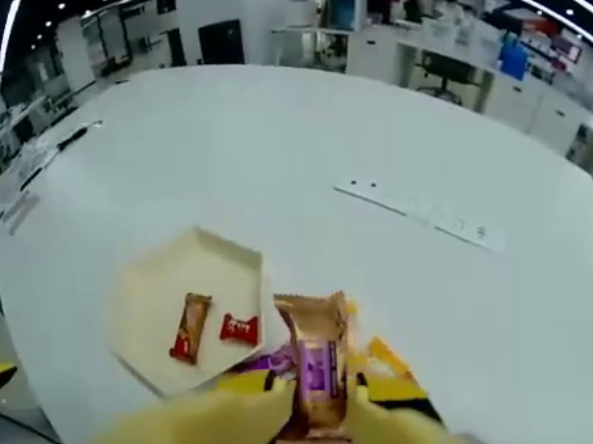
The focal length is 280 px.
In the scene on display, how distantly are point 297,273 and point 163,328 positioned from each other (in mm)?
183

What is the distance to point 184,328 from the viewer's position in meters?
0.276

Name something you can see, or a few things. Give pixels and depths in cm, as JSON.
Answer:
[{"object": "cream tray", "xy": [151, 309], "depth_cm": 30.7}, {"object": "tan wrapped snack bar", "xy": [319, 364], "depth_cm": 10.1}]

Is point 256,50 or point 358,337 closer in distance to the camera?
point 358,337

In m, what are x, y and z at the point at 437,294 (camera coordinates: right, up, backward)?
(0.178, -0.089, -0.307)

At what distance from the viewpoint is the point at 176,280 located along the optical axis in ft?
1.099

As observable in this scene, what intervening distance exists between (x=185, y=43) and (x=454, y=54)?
2.775 m

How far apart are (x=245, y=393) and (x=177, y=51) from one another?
12.461 feet

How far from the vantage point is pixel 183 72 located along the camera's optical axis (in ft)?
3.716

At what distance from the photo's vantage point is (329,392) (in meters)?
0.094

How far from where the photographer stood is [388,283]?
1.064 ft

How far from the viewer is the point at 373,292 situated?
0.317 metres

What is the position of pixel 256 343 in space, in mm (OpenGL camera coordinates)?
(-43, -125, -263)

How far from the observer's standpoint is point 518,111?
1.430 meters

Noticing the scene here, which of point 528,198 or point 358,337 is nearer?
point 358,337

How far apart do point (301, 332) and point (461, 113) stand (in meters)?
0.858

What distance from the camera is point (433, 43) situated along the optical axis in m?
1.581
